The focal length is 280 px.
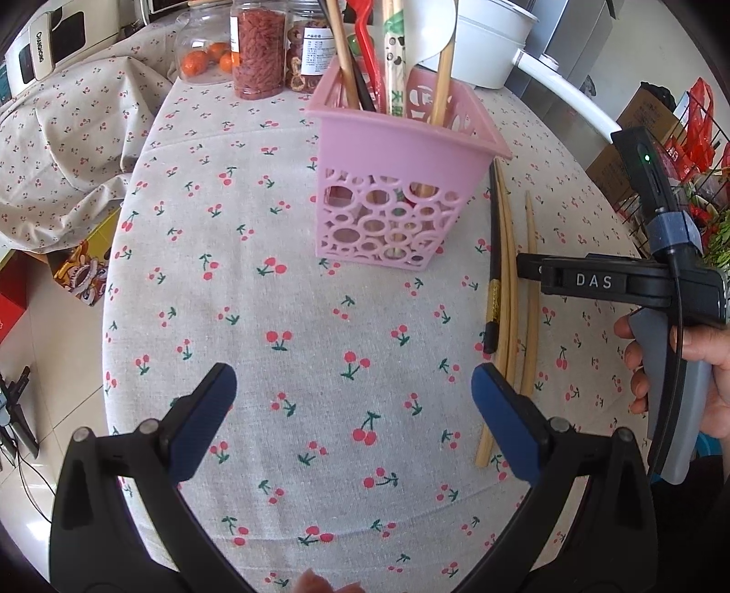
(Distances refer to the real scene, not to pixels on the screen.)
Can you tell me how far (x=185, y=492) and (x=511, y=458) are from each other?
151 mm

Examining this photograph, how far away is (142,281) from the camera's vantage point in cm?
14.4

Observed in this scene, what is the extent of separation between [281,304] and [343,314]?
3.5 centimetres

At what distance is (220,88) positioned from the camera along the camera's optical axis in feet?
0.815

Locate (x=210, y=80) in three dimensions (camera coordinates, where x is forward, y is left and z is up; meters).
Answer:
(0.252, 0.183, 0.264)

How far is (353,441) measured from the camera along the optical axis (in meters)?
0.125

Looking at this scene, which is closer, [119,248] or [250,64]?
[119,248]

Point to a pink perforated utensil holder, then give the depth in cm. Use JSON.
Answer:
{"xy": [392, 182], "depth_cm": 11.2}

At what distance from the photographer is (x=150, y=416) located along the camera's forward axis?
112 mm

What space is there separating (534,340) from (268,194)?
0.692 feet

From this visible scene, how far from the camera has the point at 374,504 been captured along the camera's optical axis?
11.0 cm

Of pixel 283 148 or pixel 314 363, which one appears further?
pixel 283 148

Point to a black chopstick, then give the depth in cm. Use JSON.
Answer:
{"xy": [493, 273], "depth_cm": 17.9}

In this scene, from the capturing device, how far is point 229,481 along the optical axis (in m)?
0.106

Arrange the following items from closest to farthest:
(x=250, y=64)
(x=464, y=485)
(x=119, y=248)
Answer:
(x=464, y=485) → (x=119, y=248) → (x=250, y=64)

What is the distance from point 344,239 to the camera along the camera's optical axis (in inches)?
5.99

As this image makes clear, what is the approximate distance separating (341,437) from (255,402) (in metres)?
0.047

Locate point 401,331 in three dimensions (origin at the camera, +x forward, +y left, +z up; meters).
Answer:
(0.155, -0.027, -0.025)

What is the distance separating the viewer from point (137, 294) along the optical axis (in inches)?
5.51
